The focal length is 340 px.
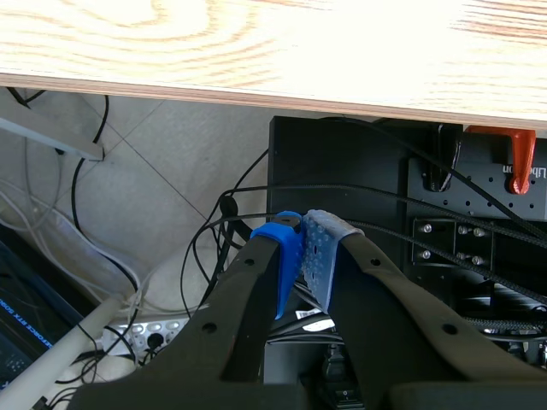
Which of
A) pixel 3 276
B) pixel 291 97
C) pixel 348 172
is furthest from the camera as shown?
pixel 3 276

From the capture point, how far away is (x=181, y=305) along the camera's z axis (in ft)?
2.837

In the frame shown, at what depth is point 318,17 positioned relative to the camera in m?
0.138

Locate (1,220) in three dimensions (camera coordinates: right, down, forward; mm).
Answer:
(-645, 22, 780)

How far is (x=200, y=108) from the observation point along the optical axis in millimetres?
847

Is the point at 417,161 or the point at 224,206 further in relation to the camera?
the point at 224,206

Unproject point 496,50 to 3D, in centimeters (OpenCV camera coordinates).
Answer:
(10.1, -7.4, 15.3)

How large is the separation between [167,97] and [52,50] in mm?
43

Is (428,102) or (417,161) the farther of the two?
(417,161)

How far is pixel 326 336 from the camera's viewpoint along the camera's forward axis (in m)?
0.359

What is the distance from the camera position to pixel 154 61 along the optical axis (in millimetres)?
128

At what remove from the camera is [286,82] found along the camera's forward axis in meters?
0.137

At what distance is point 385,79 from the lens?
0.474ft

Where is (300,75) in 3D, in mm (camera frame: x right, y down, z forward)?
(10, -56, 138)

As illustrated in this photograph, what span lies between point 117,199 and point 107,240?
0.105 metres

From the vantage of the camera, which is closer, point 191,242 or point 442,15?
point 442,15

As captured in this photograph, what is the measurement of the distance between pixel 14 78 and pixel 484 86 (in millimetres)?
195

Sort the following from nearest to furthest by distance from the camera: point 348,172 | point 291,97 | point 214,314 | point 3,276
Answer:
point 214,314 < point 291,97 < point 348,172 < point 3,276

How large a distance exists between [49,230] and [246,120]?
551mm

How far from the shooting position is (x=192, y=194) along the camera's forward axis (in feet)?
2.807

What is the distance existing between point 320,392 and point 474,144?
1.117ft

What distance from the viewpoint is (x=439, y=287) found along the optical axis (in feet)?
1.325

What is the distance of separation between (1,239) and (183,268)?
0.392 meters
